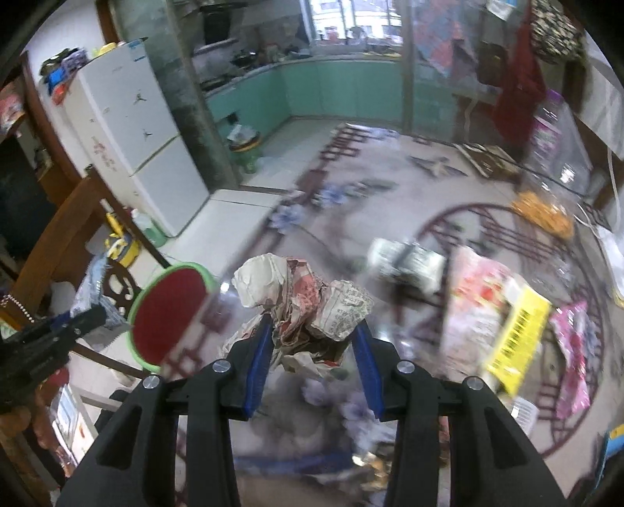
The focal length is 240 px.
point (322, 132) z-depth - 7.2 feet
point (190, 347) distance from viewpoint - 0.9 feet
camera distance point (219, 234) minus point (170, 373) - 4.1 feet
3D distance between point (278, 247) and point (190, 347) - 0.7 feet
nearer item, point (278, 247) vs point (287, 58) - Point (278, 247)
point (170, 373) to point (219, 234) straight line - 4.5 feet
